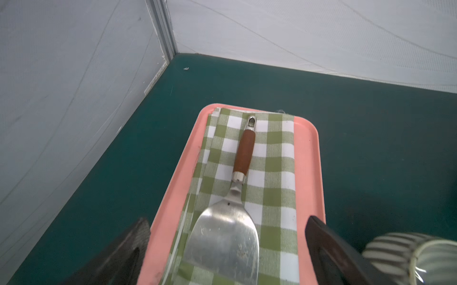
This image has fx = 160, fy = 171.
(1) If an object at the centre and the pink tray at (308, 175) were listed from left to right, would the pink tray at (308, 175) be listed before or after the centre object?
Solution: After
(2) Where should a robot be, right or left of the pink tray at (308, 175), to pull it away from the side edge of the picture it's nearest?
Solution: Left
